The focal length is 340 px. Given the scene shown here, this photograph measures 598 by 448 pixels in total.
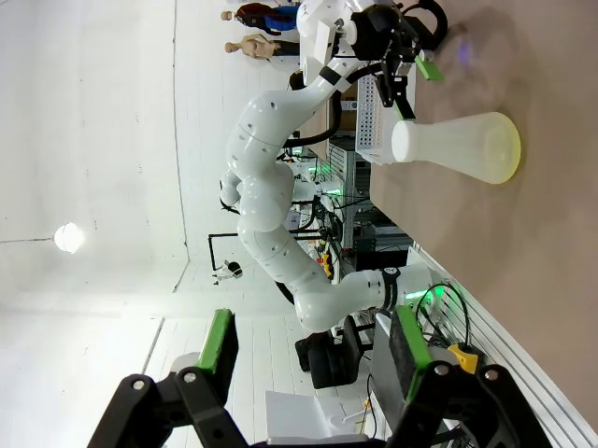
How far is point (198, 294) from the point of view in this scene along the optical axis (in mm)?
4376

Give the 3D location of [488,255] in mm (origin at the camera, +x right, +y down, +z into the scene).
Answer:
(291, 41, 471)

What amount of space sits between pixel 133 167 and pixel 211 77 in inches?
72.35

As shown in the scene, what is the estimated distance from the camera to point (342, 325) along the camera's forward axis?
279.6 cm

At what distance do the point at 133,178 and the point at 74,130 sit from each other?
133.7cm

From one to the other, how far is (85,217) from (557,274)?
603.3 centimetres

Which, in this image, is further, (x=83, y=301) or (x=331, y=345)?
(x=83, y=301)

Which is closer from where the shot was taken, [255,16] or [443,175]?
[443,175]

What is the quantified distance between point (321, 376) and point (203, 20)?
478.7cm

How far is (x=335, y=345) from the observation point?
2.86m

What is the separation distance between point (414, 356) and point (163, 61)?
5.24m

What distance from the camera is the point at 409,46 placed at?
15.47 inches

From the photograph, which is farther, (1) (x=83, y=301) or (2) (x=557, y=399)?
(1) (x=83, y=301)

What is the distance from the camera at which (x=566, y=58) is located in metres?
0.27

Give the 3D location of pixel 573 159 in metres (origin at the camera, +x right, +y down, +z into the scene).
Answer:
(0.312, -0.080, 0.292)

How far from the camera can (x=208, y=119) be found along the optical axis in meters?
4.66

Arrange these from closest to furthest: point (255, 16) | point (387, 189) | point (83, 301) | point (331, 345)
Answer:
1. point (387, 189)
2. point (331, 345)
3. point (255, 16)
4. point (83, 301)

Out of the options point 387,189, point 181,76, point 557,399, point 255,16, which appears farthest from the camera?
point 181,76

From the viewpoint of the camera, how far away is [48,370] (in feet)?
8.67

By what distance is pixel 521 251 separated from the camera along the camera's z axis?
0.40 metres

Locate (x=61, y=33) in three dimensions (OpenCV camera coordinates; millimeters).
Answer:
(-3852, -3140, 3729)

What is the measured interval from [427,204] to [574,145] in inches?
15.46

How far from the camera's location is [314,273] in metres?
0.84
